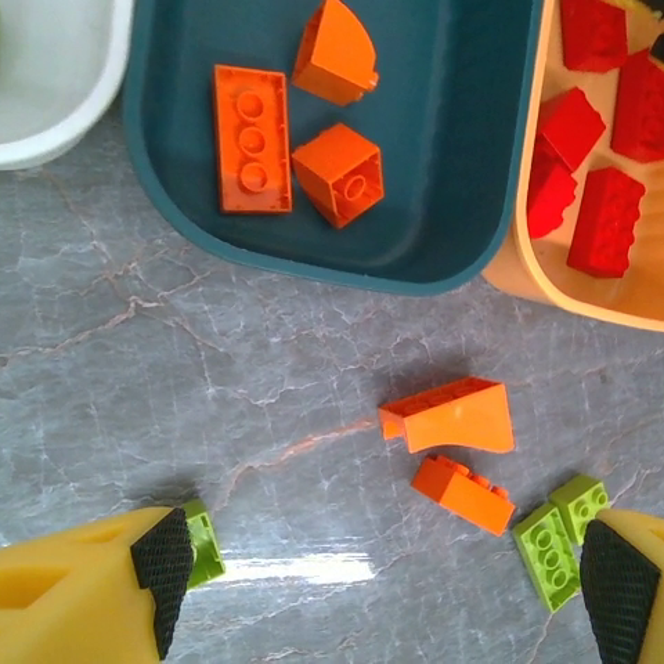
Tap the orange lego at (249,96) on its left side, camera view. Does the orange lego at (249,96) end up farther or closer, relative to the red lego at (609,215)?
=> closer
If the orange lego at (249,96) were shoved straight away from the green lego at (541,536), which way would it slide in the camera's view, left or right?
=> left
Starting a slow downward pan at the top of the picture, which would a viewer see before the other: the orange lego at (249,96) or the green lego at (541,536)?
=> the orange lego
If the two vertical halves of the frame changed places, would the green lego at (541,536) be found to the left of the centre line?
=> yes
